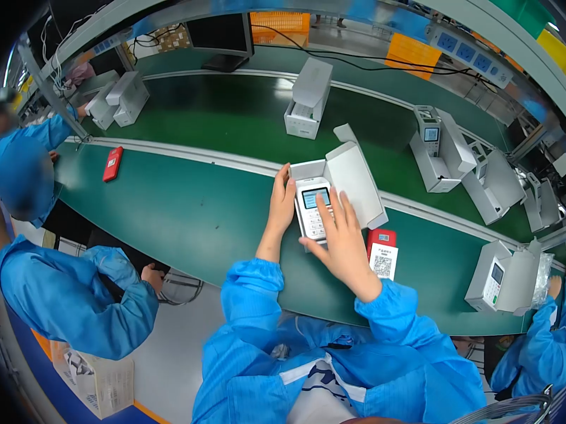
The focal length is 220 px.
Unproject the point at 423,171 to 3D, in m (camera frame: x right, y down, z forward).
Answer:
(0.402, -0.122, 0.526)

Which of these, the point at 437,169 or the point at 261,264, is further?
the point at 437,169

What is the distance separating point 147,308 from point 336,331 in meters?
0.500

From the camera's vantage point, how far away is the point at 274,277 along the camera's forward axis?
38.8 cm

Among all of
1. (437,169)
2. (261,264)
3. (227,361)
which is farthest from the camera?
(437,169)

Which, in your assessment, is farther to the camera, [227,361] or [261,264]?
[261,264]

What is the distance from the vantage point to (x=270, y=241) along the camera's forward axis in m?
0.423

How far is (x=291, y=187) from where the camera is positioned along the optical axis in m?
0.448

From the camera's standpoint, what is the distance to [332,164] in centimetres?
45.9

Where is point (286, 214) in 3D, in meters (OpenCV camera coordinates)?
(0.006, 0.004, 0.436)

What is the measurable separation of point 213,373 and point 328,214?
0.998 feet

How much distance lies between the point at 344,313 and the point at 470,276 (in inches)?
15.03

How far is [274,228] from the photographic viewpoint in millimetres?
426

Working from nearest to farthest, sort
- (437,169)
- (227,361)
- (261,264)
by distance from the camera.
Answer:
(227,361) < (261,264) < (437,169)

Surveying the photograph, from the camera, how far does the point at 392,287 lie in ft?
1.069

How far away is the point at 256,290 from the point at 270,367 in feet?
0.484

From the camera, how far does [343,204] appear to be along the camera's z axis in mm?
372

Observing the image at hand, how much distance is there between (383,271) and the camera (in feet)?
1.408

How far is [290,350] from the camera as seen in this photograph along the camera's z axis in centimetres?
46.1

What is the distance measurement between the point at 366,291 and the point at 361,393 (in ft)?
0.591

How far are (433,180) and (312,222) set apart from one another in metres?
0.359

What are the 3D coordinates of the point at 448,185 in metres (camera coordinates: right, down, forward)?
(0.455, -0.078, 0.471)
